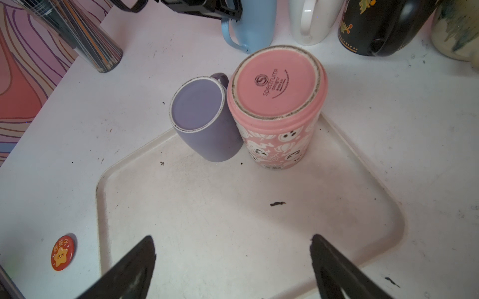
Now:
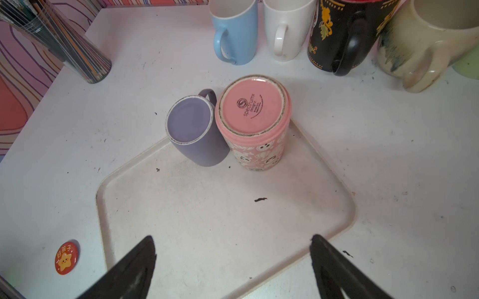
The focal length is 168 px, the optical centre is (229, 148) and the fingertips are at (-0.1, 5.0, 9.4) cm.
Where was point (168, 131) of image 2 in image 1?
[171, 117]
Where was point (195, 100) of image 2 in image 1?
[204, 81]
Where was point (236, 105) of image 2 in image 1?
[254, 82]
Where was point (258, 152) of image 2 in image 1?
[280, 143]
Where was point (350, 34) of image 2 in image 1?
[402, 1]
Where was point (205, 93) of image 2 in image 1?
[216, 77]
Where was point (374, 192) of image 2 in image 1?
[429, 203]
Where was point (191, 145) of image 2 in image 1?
[198, 133]
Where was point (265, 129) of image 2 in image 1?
[291, 111]
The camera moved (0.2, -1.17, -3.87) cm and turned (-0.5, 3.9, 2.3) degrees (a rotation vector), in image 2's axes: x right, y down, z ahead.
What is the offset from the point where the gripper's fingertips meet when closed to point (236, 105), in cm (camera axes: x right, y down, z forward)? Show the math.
In image 1: (254, 82)
Lens distortion: small
Without the rotation = (254, 82) rotated by (0.5, -3.9, -2.3) degrees = (240, 80)
Shift in y = 80 - 105 = -25 px
Pixels from centre = 80 - 148 = -68 px
Depth = (focal length * move down - pixels from centre * move ahead) / shift = (168 * (-1.17) - (-68) * (-3.87)) / (-25) = (-196.56 - 263.16) / (-25) = -459.72 / (-25) = 18.4 cm
Right of the camera ≈ 0.7 cm
Down from the camera ≈ -4.5 cm
From the fingertips = (right, down, depth) - fingertips = (0.7, -4.5, 18.4) - (-0.1, 5.0, 9.4) = (0.8, -9.5, 9.0) cm
If I closed now, would that point be between the fingertips? no
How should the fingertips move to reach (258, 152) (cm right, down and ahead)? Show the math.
In image 1: (280, 143)
Lens distortion: small
Without the rotation = (280, 143) rotated by (0.5, -3.9, -2.3) degrees = (267, 140)
Shift in y = 140 - 152 = -12 px
Pixels from centre = 140 - 148 = -8 px
Depth = (focal length * move down - pixels from centre * move ahead) / shift = (168 * (-1.17) - (-8) * (-3.87)) / (-12) = (-196.56 - 30.96) / (-12) = -227.52 / (-12) = 19.0 cm
Right of the camera = (x - centre x) * depth / focal length = (258 - 229) * 19.0 / 168 = 3.3 cm
Down from the camera = (y - centre y) * depth / focal length = (152 - 148) * 19.0 / 168 = 0.5 cm
From the fingertips = (right, down, depth) - fingertips = (3.3, 0.5, 19.0) - (-0.1, 5.0, 9.4) = (3.4, -4.5, 9.6) cm
If I closed now, would that point be between the fingertips? no
